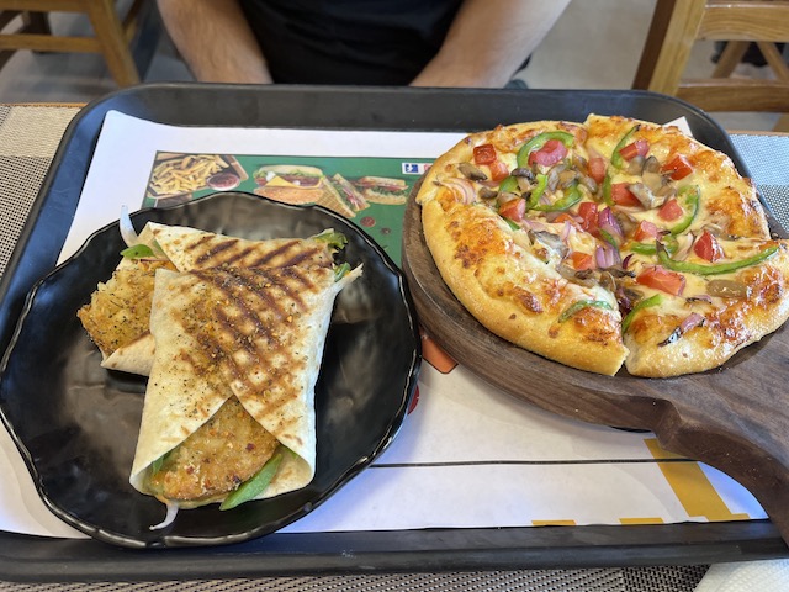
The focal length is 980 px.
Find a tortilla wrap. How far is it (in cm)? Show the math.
Position in the image: (205, 257)
Opposite edges: (99, 348), (313, 237)
Apparent span = √((313 - 99)² + (348 - 237)²) = 241 px
True span ≈ 14.3 cm
Distance = focal length · true span / apparent span = 980 · 14.3 / 241 = 58.1 cm
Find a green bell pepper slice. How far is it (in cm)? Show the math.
Position in the image: (714, 265)
Opposite edges: (661, 264), (777, 252)
Apparent span = √((777 - 661)² + (264 - 252)²) = 117 px
True span ≈ 6.5 cm
Distance = focal length · true span / apparent span = 980 · 6.5 / 117 = 54.4 cm
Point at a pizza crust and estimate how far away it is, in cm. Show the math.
Position in the image: (546, 292)
Opposite edges: (424, 222), (787, 300)
Apparent span = √((787 - 424)² + (300 - 222)²) = 371 px
True span ≈ 20.2 cm
Distance = focal length · true span / apparent span = 980 · 20.2 / 371 = 53.4 cm
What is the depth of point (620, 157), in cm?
61.4
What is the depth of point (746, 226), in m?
0.57
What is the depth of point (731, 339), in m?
0.52
